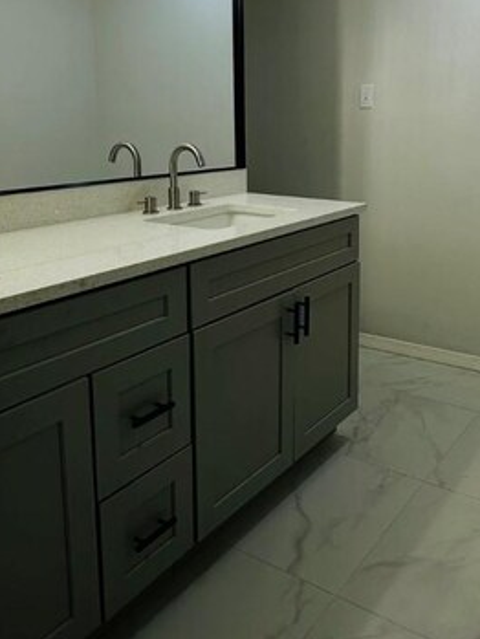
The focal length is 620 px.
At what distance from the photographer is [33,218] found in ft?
5.91

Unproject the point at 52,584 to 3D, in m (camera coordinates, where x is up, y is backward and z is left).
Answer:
(-0.49, -1.35, 0.35)

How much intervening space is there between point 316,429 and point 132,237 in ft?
2.98

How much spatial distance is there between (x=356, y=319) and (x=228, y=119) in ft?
2.97

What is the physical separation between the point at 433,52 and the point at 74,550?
2.41 metres

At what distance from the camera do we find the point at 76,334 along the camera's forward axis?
127 centimetres

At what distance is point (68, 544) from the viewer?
1357 millimetres

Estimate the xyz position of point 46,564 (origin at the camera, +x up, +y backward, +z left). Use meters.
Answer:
(-0.44, -1.32, 0.35)

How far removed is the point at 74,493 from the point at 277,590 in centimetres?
66

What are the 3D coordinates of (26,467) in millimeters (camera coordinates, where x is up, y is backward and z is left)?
(-248, -1239, 376)

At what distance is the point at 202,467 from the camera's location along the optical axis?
1.65 meters

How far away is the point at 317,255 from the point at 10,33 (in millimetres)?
1078

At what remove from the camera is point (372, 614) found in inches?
63.9

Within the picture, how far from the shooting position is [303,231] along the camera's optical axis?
1.84m

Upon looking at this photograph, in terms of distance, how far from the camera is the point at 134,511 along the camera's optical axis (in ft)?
4.91

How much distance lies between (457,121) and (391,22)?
1.87 feet

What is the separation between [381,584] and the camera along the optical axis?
171 centimetres

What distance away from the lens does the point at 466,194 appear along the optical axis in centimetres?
272
